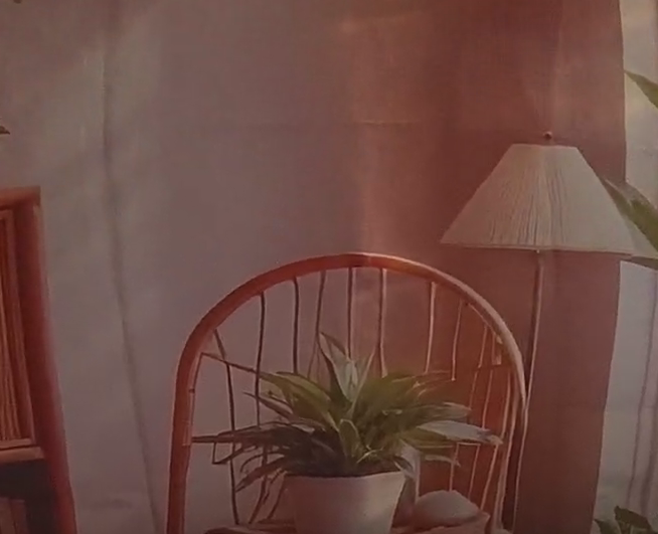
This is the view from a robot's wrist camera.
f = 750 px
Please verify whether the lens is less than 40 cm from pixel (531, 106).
nope

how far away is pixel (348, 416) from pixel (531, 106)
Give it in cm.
41.6 cm

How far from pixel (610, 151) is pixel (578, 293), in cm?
17.6 cm

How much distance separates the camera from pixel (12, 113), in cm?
76.3 cm

